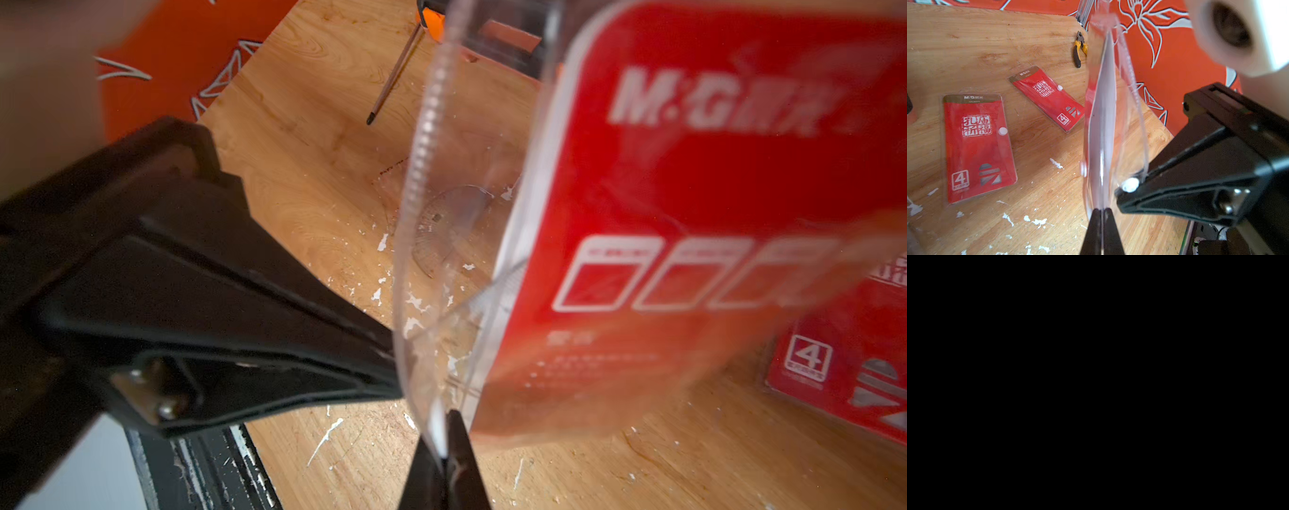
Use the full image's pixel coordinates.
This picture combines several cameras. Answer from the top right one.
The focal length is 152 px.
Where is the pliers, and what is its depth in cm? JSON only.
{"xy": [1078, 50], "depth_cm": 48.4}
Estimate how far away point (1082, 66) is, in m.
0.461
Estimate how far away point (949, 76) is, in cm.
26.8
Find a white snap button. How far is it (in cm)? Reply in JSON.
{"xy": [1129, 185], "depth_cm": 9.8}
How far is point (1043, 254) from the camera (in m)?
0.215
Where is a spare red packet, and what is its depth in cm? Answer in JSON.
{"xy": [977, 149], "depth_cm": 22.8}
